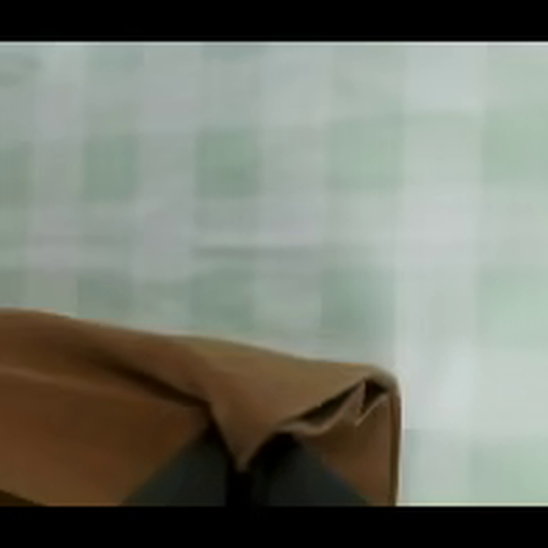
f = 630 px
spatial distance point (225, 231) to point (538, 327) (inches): 7.0
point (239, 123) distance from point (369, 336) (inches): 5.8
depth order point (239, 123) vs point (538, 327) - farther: point (239, 123)
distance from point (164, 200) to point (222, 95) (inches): 2.8
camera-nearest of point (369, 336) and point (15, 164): point (369, 336)
